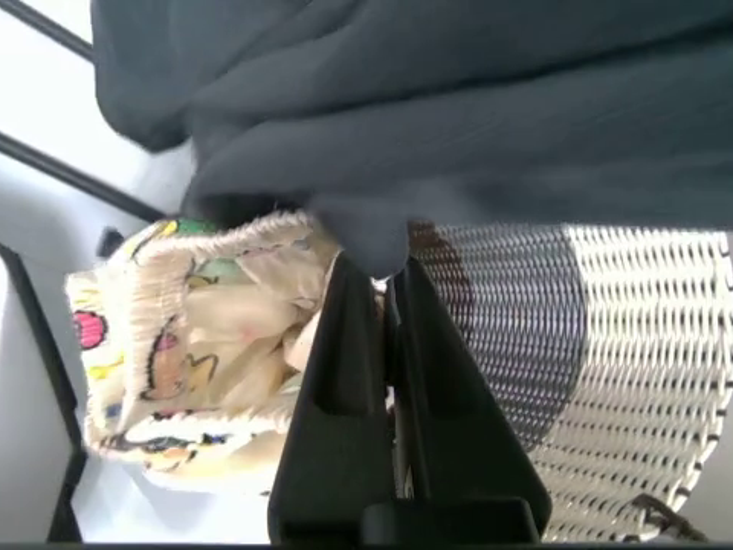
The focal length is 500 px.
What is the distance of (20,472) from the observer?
0.322m

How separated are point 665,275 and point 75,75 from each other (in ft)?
2.227

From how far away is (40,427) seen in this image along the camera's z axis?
327mm

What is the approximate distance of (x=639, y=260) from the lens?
0.522 metres

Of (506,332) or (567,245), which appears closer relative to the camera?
(567,245)

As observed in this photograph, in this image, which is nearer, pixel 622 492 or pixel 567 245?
pixel 622 492

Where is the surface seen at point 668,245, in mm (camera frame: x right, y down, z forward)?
(290, -29, 490)

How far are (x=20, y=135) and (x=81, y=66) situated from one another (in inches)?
4.28

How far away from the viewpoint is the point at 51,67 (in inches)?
20.74

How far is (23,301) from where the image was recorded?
1.031 feet

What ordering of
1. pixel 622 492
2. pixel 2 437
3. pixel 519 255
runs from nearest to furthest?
pixel 2 437 → pixel 622 492 → pixel 519 255

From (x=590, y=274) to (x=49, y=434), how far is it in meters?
0.543

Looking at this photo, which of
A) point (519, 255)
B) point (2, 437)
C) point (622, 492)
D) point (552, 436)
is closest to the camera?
point (2, 437)

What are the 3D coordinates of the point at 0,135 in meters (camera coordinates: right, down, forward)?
(-0.387, -0.148, 0.492)

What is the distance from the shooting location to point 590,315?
586mm

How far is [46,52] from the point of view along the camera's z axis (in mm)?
524

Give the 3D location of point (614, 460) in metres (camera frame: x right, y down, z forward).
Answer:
(0.216, 0.162, 0.440)

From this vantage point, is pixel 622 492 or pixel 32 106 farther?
pixel 32 106

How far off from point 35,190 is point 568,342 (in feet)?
2.062

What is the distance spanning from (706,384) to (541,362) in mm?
167

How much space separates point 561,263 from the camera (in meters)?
0.579

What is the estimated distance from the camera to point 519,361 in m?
0.625

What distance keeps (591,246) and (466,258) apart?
161 mm
